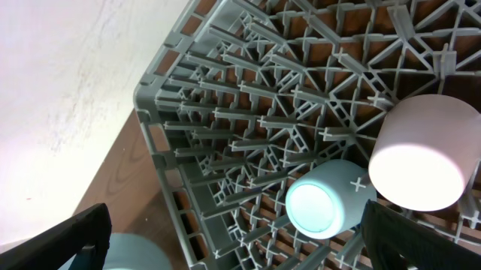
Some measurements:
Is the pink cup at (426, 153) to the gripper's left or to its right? Right
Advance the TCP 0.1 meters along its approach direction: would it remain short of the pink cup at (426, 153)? No
